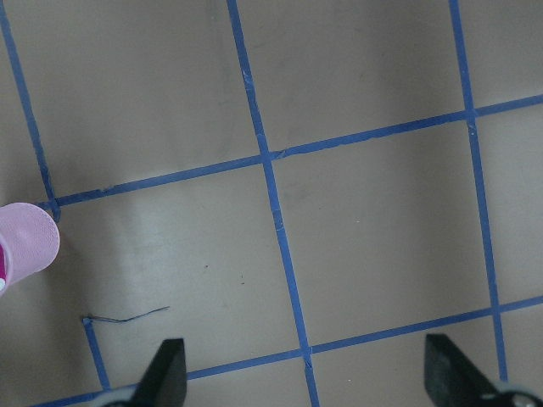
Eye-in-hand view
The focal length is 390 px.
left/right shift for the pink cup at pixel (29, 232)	Left: 26cm
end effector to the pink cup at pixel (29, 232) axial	24cm
